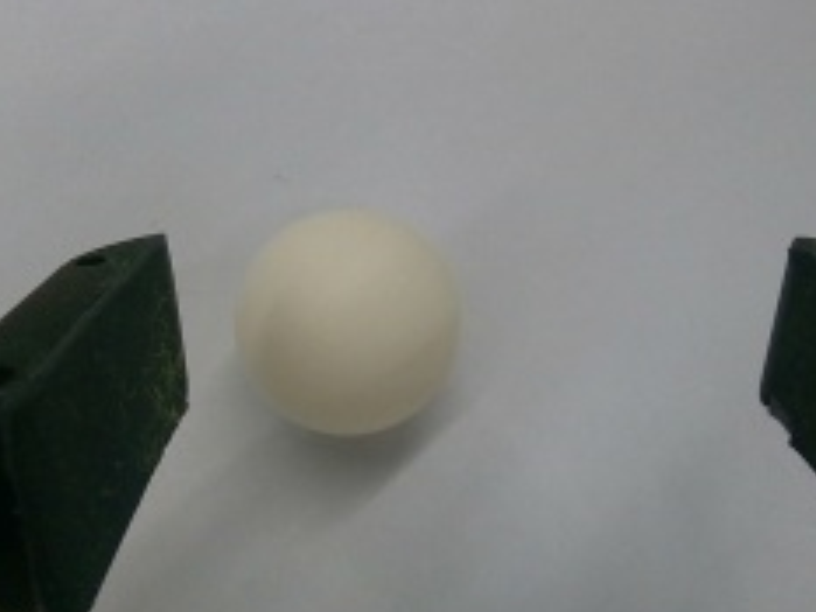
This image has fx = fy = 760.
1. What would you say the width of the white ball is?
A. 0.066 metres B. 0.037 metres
B.
